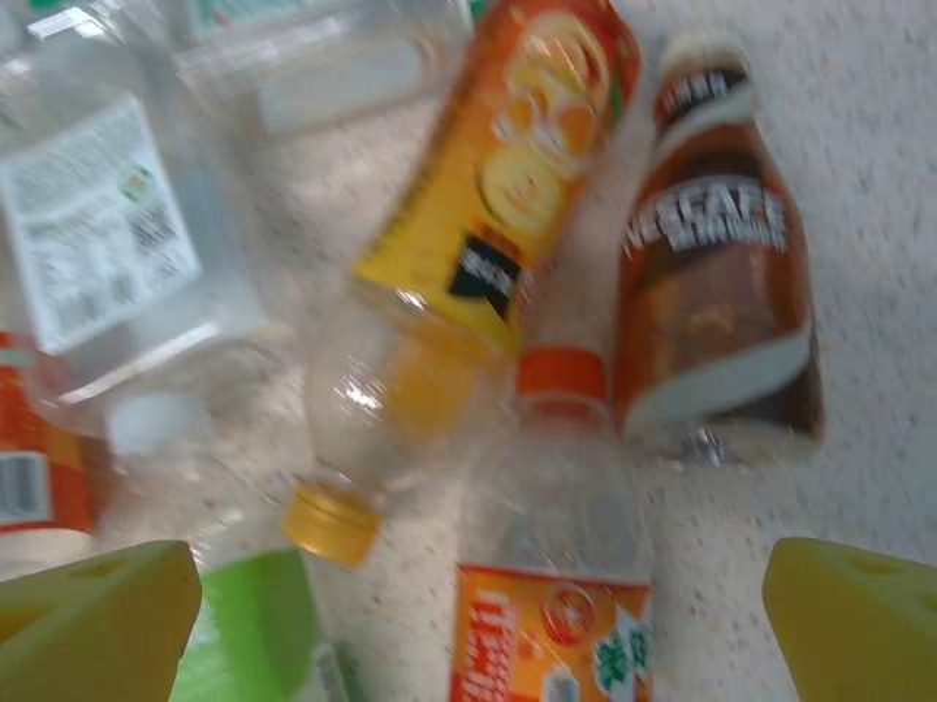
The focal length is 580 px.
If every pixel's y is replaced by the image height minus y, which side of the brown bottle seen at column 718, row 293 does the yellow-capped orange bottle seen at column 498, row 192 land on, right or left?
Left
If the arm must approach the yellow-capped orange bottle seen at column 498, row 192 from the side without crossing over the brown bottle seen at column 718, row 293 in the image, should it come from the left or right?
Left
